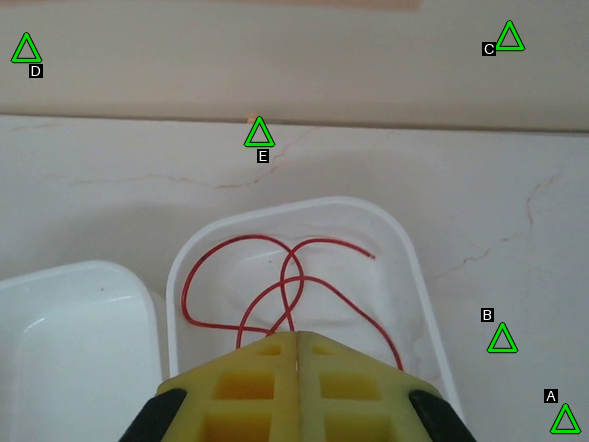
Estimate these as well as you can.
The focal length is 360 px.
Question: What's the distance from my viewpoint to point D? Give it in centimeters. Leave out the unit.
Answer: 28.9

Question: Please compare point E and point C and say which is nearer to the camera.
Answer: point C

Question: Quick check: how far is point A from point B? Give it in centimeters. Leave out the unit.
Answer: 6.2

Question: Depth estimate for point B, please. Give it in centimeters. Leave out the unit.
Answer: 26.6

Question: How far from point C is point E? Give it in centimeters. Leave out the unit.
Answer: 20.8

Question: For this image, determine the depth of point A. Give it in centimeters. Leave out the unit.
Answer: 24.7

